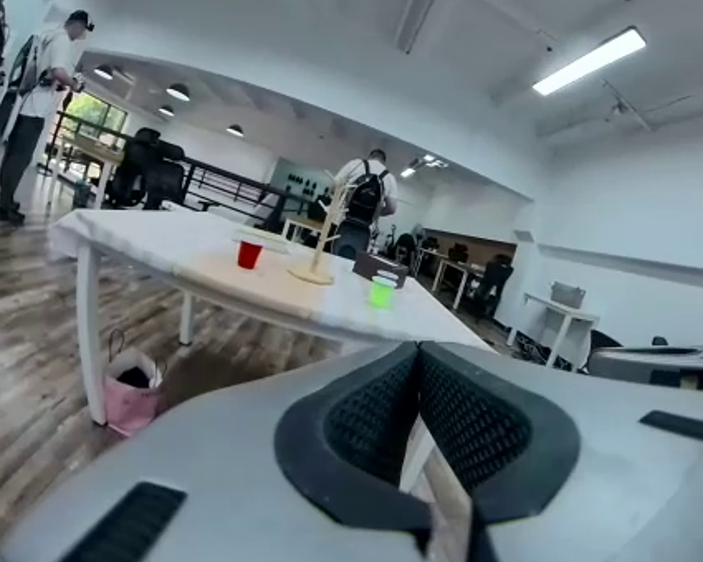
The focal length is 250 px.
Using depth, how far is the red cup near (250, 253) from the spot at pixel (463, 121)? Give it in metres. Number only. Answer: 3.76
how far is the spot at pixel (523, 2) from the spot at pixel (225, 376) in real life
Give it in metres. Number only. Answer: 3.91
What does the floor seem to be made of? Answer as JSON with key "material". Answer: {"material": "wood"}
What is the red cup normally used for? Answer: holding drinks
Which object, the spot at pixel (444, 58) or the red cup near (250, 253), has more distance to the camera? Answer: spot at pixel (444, 58)
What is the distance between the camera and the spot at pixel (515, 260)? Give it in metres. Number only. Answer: 3.84
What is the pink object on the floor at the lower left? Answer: a pink bag
